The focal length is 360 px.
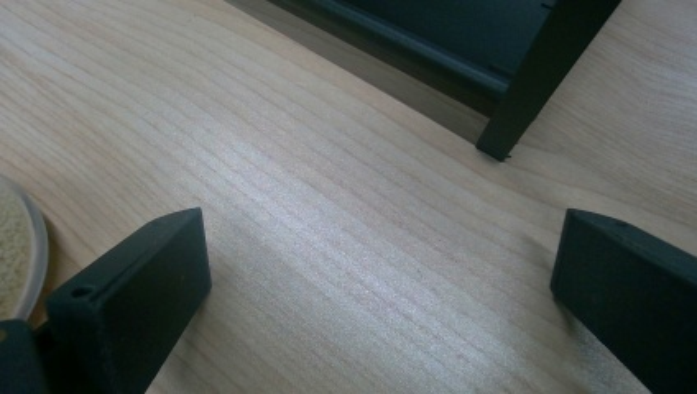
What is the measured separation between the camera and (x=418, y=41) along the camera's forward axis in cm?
13.9

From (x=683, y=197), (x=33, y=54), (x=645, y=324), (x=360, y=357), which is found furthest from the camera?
(x=33, y=54)

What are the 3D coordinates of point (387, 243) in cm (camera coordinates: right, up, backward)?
(1.3, -1.6, -12.0)

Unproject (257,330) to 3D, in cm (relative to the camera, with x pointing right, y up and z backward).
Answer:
(-2.7, -4.1, -10.8)

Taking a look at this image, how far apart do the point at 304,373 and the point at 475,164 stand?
9.2 cm

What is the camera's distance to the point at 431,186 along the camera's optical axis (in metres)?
0.13

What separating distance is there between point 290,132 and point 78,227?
0.08 meters

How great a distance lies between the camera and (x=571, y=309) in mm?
92

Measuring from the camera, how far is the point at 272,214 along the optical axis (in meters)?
0.12

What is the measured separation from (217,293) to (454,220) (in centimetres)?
8.2

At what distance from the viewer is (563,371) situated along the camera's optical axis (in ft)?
0.33

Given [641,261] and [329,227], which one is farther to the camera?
[329,227]

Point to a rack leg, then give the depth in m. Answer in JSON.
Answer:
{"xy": [526, 91], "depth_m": 0.109}

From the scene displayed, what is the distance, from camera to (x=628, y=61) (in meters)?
0.16

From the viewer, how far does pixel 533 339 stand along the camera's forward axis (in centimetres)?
10.5

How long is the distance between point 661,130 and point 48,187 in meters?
0.24

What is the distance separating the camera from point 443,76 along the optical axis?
0.14m

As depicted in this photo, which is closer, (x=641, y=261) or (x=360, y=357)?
(x=641, y=261)
